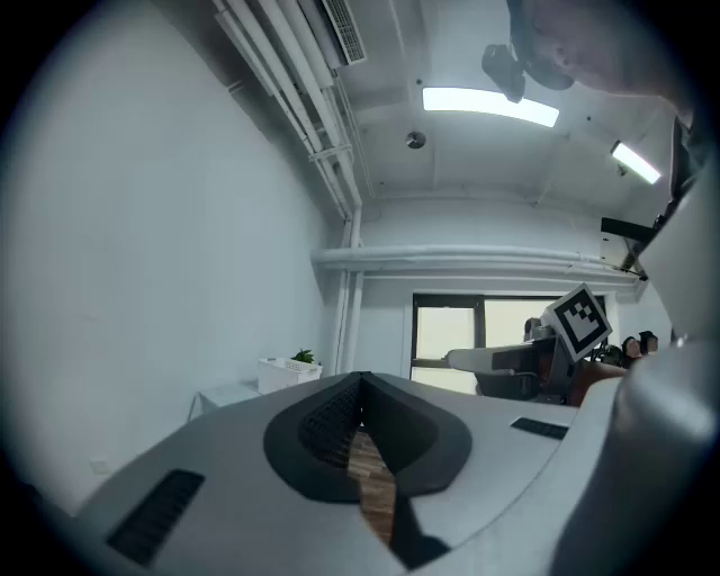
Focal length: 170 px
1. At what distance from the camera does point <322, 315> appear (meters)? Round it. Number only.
2.1
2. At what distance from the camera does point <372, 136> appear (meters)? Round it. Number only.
1.6
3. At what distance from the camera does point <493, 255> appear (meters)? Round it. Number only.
1.3
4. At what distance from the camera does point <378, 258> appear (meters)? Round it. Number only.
1.7
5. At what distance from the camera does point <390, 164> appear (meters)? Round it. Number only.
1.9
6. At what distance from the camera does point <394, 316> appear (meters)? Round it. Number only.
1.9
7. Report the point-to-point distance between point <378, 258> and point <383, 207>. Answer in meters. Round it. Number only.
1.0
